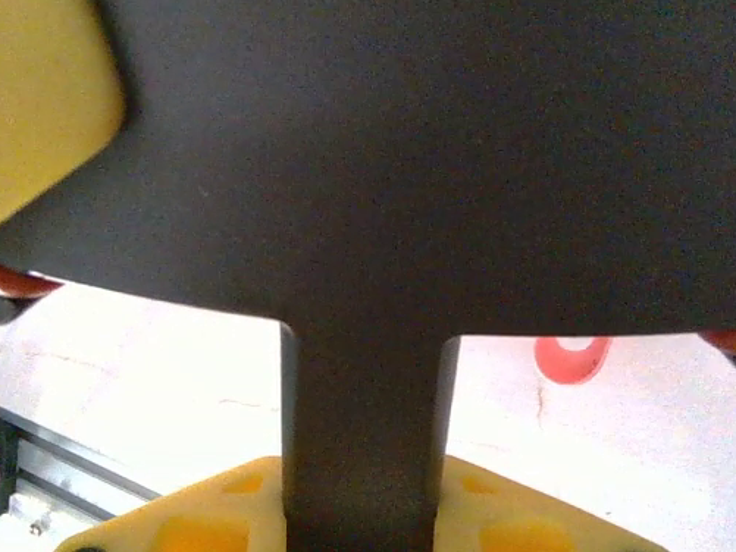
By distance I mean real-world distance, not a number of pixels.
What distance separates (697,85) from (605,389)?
8.56 inches

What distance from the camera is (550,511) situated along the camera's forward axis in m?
0.076

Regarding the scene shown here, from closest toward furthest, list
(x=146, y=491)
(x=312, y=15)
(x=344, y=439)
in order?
1. (x=312, y=15)
2. (x=344, y=439)
3. (x=146, y=491)

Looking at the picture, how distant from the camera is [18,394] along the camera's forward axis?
38.6cm

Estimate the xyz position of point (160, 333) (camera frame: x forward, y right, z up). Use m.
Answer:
(0.330, -0.120, -0.034)

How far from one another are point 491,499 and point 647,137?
5.1cm

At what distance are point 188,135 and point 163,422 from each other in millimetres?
322

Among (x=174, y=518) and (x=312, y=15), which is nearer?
(x=312, y=15)

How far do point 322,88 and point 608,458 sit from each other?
0.241 meters

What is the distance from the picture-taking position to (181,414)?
332 mm

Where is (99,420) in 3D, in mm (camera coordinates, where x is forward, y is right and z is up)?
(359, -170, -92)

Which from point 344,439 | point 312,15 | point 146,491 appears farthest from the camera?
point 146,491

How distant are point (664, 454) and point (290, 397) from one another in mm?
222

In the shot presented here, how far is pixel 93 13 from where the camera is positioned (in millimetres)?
51

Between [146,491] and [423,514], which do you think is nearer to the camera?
[423,514]

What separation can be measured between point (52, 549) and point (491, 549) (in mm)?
423

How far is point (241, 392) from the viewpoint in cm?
31.3

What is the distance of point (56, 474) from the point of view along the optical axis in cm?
38.1

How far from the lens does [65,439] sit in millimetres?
374

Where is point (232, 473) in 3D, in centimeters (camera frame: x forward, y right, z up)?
(8.4, -2.0, -2.9)

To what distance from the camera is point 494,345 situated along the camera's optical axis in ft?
0.845

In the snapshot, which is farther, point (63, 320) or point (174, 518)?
point (63, 320)

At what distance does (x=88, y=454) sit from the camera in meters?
0.366
